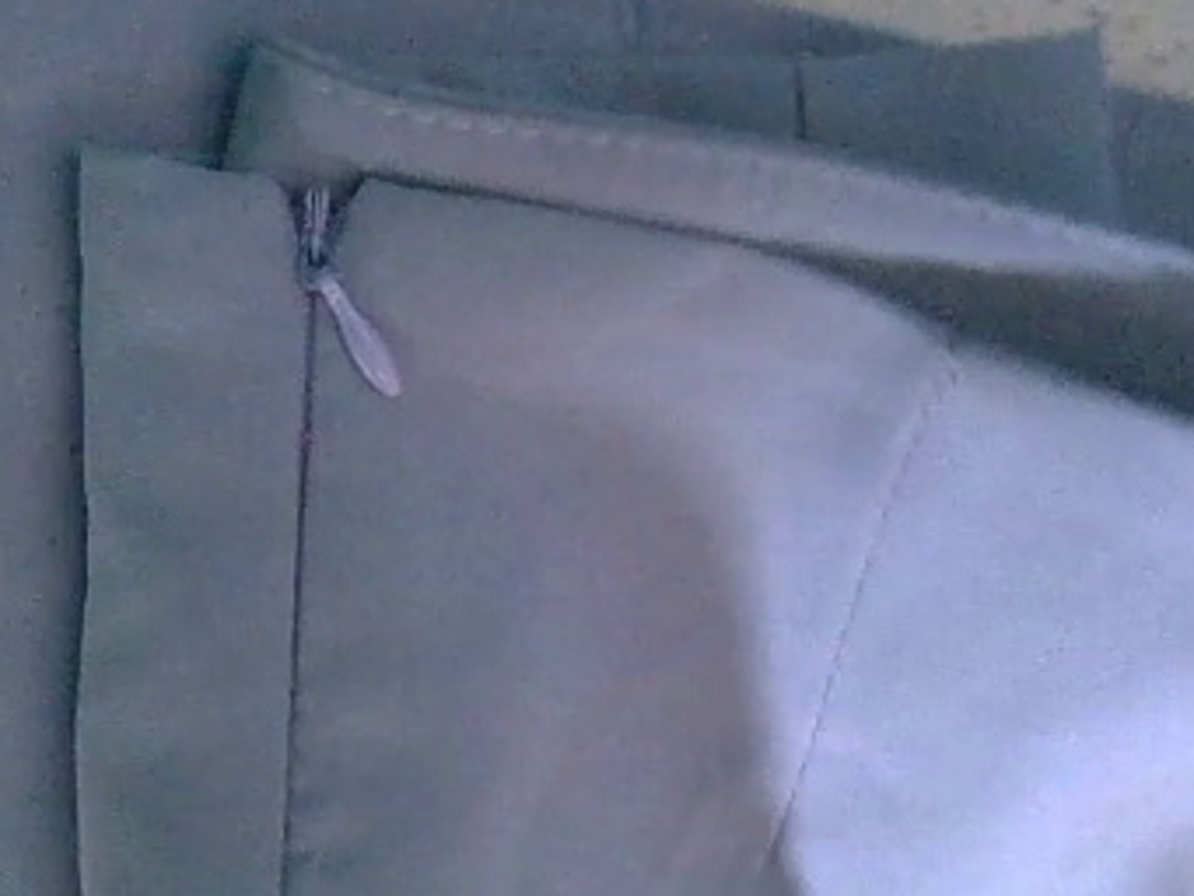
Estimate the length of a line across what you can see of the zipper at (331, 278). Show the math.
Real size ~ 2.3 cm
Endpoints: (300, 195), (371, 385)
Size in pixels = sqrt((371 - 300)**2 + (385 - 195)**2) = 203 px
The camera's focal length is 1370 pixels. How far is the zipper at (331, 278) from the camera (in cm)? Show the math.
Depth = focal length * real size / size in pixels = 1370 * 2.3 / 203 = 15.5 cm
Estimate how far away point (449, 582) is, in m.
0.172
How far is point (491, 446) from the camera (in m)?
0.172
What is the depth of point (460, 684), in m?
0.175
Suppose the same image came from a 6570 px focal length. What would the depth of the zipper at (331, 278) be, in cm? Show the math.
Depth = focal length * real size / size in pixels = 6570 * 2.3 / 203 = 74.4 cm
